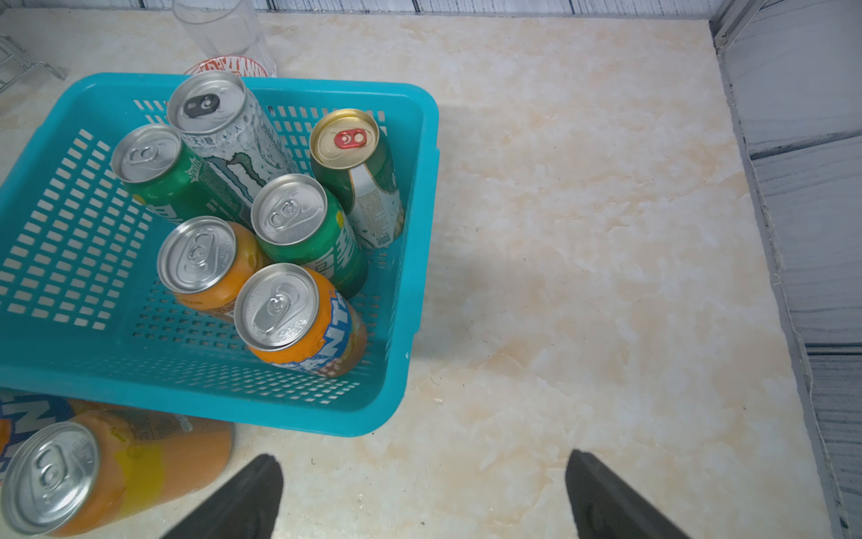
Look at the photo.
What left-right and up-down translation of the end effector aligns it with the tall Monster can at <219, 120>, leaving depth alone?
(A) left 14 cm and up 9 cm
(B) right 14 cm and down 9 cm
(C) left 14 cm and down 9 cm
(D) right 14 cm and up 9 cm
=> A
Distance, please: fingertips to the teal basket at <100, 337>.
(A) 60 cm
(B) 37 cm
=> B
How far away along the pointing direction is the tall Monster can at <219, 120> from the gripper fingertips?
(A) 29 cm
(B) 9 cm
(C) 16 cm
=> C
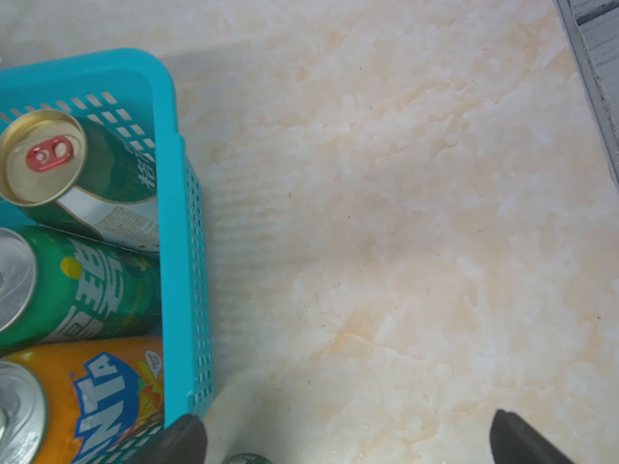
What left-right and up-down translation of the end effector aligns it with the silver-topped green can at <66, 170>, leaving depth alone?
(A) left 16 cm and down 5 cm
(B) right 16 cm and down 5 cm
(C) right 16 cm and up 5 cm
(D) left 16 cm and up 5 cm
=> D
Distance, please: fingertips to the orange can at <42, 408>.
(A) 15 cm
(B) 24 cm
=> A
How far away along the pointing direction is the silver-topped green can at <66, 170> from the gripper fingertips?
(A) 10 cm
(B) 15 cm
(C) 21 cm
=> A
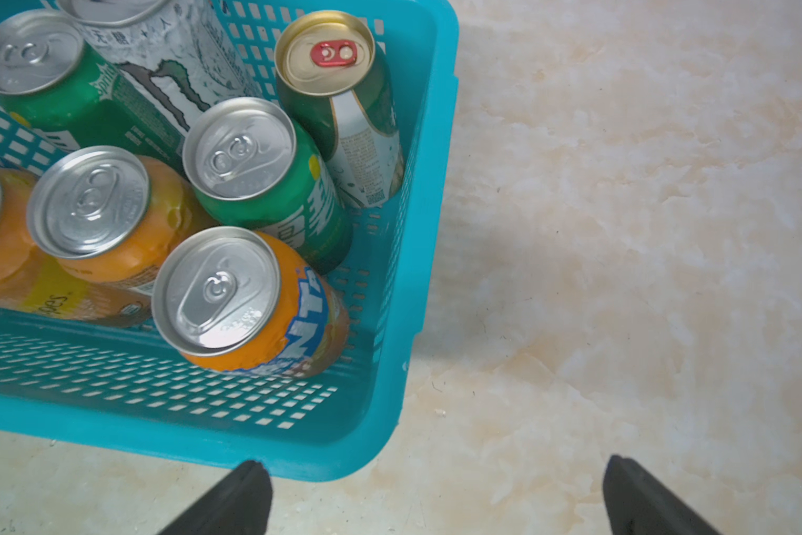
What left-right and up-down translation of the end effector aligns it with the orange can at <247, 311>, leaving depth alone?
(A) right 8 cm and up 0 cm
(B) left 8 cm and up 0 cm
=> B
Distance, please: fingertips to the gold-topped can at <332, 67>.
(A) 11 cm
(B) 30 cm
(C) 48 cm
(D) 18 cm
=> D
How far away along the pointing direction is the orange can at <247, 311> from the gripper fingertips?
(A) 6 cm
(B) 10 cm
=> A
